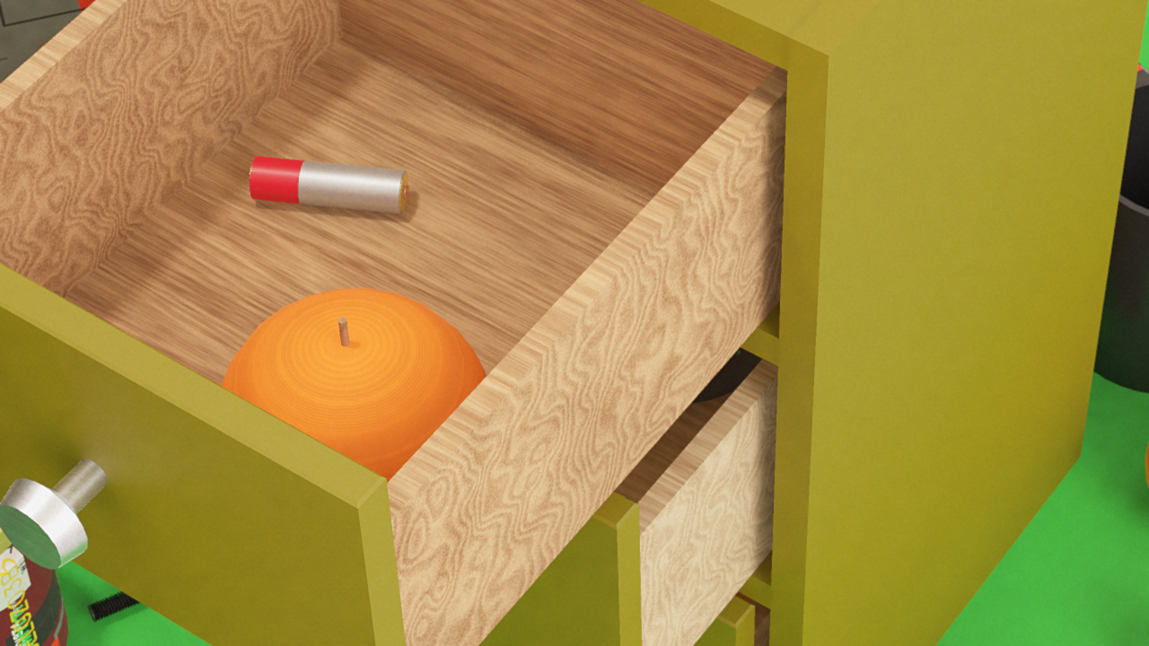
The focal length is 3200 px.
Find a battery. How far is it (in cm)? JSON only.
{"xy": [328, 185], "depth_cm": 103.6}
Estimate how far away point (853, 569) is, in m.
1.131
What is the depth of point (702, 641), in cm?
113.7
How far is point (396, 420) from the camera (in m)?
0.899
